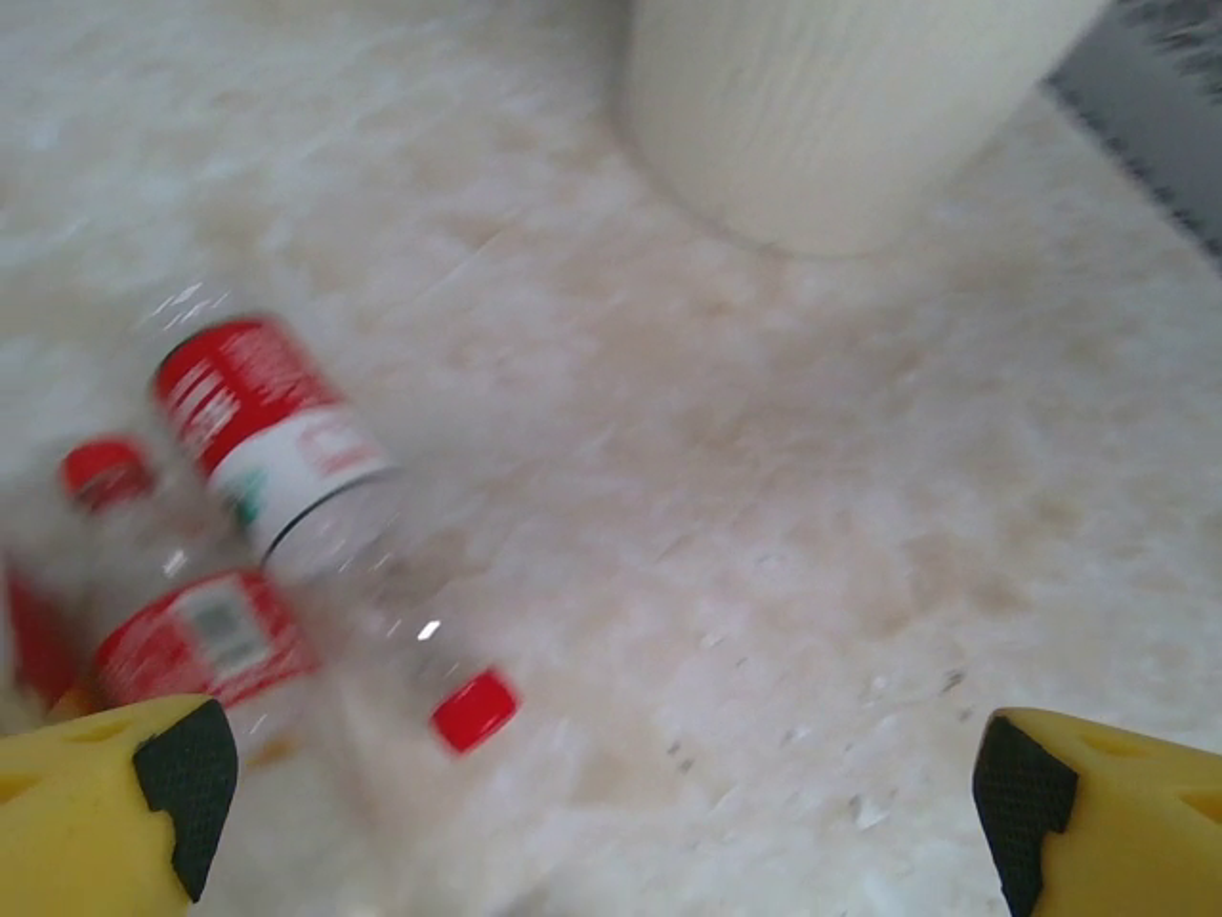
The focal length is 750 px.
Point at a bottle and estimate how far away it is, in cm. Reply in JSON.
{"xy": [180, 616], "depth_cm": 24.6}
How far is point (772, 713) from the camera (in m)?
0.33
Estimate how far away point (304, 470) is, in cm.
27.5
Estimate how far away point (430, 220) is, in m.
0.42
